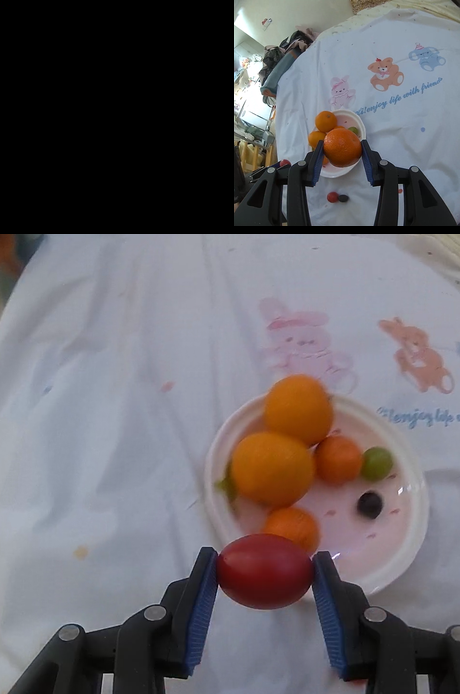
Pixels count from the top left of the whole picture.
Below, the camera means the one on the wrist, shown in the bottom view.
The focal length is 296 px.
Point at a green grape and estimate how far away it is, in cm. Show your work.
Location: (376, 463)
Endpoints: (375, 481), (381, 446)
Size in the image = sqrt((381 - 375)^2 + (481 - 446)^2) = 36 px
Actual size: about 3.3 cm
Depth = focal length * actual size / size in the image = 296 * 3.3 / 36 = 27.1 cm
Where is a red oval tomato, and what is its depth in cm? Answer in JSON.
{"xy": [265, 577], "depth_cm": 10.7}
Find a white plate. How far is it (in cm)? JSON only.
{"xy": [414, 473], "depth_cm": 25.6}
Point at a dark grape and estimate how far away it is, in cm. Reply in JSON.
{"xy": [369, 505], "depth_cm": 24.6}
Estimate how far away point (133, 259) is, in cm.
32.0
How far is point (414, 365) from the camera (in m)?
0.33
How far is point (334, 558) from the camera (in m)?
0.24
